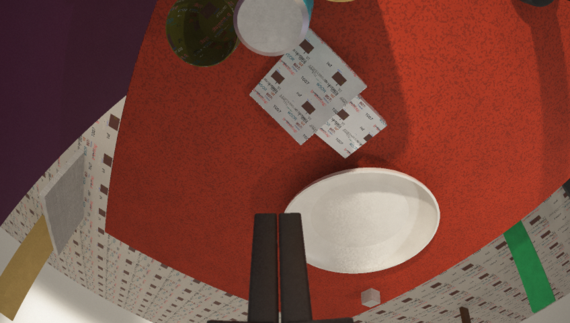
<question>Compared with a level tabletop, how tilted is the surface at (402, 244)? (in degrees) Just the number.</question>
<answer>28</answer>
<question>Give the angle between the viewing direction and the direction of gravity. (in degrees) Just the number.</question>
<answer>38</answer>
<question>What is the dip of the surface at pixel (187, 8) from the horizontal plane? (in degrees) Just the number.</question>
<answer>78</answer>
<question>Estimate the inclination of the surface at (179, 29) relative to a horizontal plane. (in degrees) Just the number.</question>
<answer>84</answer>
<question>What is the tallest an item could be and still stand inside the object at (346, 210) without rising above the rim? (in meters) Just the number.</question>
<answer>0.03</answer>
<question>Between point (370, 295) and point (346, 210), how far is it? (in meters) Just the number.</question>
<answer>0.30</answer>
